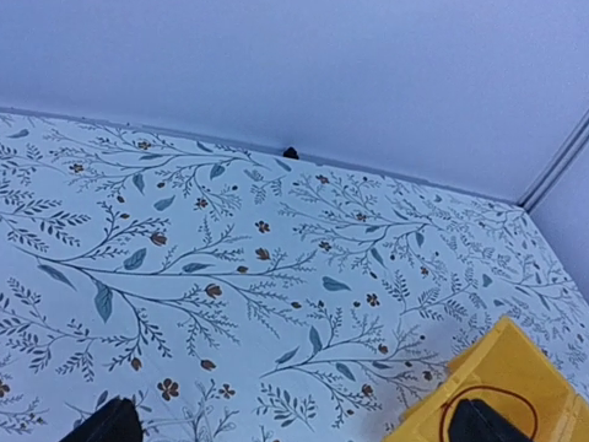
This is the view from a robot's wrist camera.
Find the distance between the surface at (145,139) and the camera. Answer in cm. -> ~48 cm
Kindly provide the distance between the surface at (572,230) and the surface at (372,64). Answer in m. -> ~0.55 m
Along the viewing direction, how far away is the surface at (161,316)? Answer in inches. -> ~13 in
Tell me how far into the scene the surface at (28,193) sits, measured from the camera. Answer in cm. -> ~36 cm
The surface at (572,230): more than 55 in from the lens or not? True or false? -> false
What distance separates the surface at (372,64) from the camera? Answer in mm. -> ~532 mm
